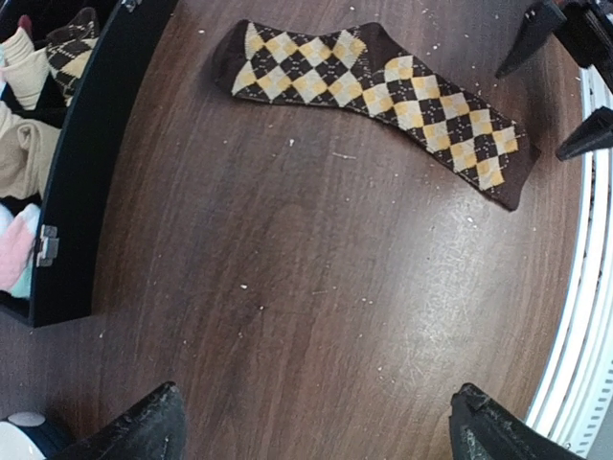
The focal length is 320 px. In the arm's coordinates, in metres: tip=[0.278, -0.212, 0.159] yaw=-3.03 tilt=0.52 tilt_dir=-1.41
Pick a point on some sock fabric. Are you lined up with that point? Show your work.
Sock fabric: pixel (354, 69)
Spot straight below the gripper: (323, 326)
Offset right in the picture ≈ 0.028 m
Offset up in the picture ≈ 0.212 m
Picture right, in the arm's axes = (cos(yaw), sin(yaw)) = (cos(-3.03), sin(-3.03)) = (-0.994, -0.111)
Picture up, in the arm's axes = (-sin(yaw), cos(yaw)) = (0.111, -0.994)
Move = offset right × picture right + offset up × picture up = 0.028 × (-0.994, -0.111) + 0.212 × (0.111, -0.994) = (-0.004, -0.214) m
New position = tip + move = (0.278, -0.212) + (-0.004, -0.214) = (0.274, -0.426) m
Length of the move = √((-0.004)² + (-0.214)²) = 0.214 m
Lined up (within 0.02 m)? 0.214 ≥ 0.02, so no
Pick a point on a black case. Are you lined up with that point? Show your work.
Black case: pixel (73, 205)
Spot straight below the gripper: (323, 326)
Offset right in the picture ≈ -0.198 m
Offset up in the picture ≈ 0.091 m
Picture right, in the arm's axes = (cos(yaw), sin(yaw)) = (cos(-3.03), sin(-3.03)) = (-0.994, -0.111)
Picture up, in the arm's axes = (-sin(yaw), cos(yaw)) = (0.111, -0.994)
Move = offset right × picture right + offset up × picture up = -0.198 × (-0.994, -0.111) + 0.091 × (0.111, -0.994) = (0.207, -0.068) m
New position = tip + move = (0.278, -0.212) + (0.207, -0.068) = (0.485, -0.280) m
Length of the move = √(0.207² + (-0.068)²) = 0.218 m
Lined up (within 0.02 m)? 0.218 ≥ 0.02, so no
